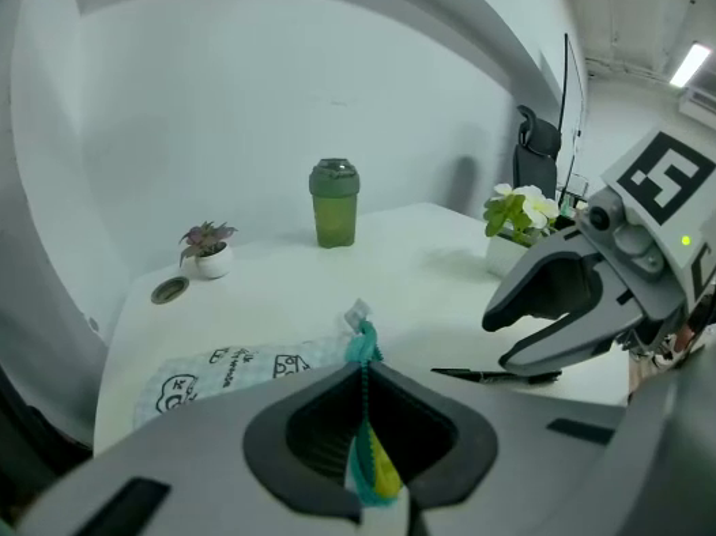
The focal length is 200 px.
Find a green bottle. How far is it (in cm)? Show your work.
Pixel: (332, 203)
Edge pixels: (334, 158), (334, 246)
Size in pixels = 246 - 158 = 88 px
True size ~ 15.4 cm
Distance from the camera = focal length * true size / size in pixels = 200 * 15.4 / 88 = 35.0 cm
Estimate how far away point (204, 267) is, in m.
0.26
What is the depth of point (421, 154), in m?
0.66
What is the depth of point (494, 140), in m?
0.89
